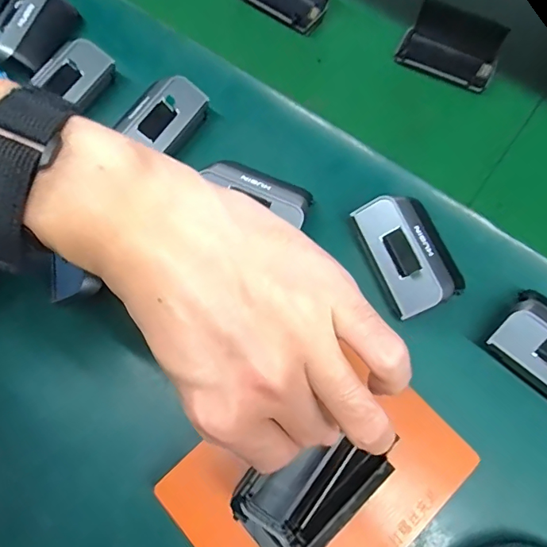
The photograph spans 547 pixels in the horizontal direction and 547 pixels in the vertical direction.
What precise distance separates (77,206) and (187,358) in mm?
68

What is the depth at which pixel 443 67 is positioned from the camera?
34.9 cm

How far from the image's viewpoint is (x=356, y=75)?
0.358 metres

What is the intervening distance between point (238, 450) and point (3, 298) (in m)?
0.206

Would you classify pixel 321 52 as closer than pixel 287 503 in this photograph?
No

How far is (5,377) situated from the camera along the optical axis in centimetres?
28.7

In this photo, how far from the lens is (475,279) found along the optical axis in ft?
0.930

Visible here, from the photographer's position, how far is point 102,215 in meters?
0.167

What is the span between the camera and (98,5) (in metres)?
0.367

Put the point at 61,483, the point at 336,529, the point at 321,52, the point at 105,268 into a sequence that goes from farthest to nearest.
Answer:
the point at 321,52, the point at 61,483, the point at 336,529, the point at 105,268

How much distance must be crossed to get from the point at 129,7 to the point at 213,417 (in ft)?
1.124

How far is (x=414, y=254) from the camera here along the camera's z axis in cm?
27.1

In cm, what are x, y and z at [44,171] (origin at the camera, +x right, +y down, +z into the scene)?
(-8.2, -3.6, 16.3)

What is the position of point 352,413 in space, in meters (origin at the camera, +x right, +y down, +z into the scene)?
(0.028, 0.050, 0.162)

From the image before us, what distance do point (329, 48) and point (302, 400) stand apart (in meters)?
0.301

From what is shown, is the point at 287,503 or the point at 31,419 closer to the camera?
the point at 287,503

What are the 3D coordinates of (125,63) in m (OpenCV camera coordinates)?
(-0.114, -0.163, 0.350)

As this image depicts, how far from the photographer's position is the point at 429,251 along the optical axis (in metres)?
0.269

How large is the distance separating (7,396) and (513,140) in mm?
388

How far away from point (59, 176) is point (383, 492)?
214mm

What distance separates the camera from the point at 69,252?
0.572 feet

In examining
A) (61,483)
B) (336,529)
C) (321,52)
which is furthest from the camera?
(321,52)
